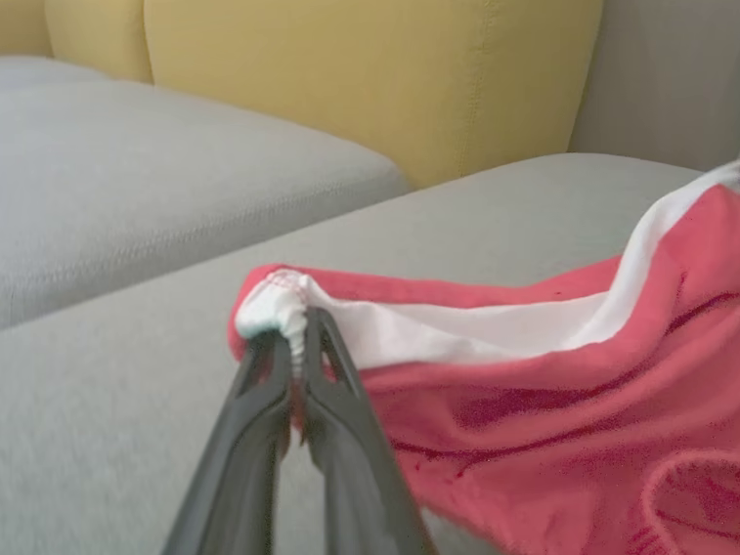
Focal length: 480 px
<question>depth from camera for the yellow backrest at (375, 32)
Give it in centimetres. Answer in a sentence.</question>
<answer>The distance from the camera to the yellow backrest at (375, 32) is 73.0 centimetres.</answer>
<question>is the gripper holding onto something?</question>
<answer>yes, its jaws are closed on a bit of fabric.</answer>
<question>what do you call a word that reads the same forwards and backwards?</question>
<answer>a palindrome</answer>
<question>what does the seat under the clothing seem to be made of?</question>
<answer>it looks like a padded cushion covered in woven fabric.</answer>
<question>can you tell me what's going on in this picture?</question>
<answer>a dark gripper is pinching the edge of a red and white piece of cloth lying on a gray sofa with yellow back cushions.</answer>
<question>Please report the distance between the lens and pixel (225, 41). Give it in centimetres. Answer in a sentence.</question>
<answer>The scene depth at pixel (225, 41) is 102.6 centimetres.</answer>
